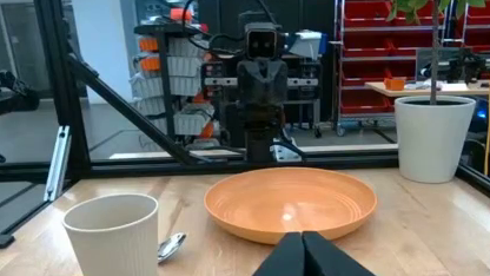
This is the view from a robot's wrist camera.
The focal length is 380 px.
Q1. Would moving the gripper left in the camera's view bring it closer to the cup?
A1. yes

Q2. Which side should I shove the cup from, left or right, so it slides out of the frame across the closer side edge?
A2. right

